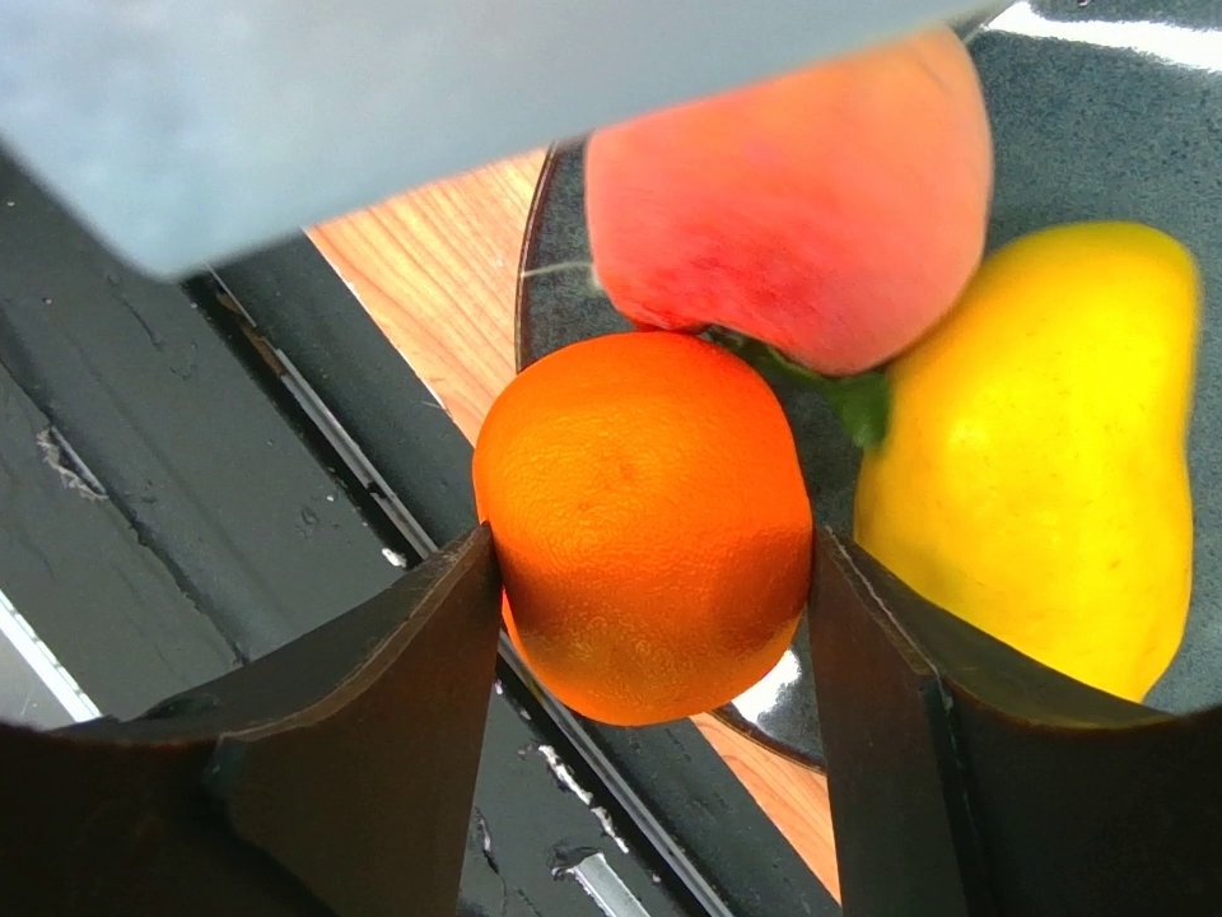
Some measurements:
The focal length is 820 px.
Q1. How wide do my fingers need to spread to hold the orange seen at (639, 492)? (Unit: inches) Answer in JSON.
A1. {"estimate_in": 2.1}

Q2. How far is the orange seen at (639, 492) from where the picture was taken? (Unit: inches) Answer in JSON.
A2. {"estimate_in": 5.1}

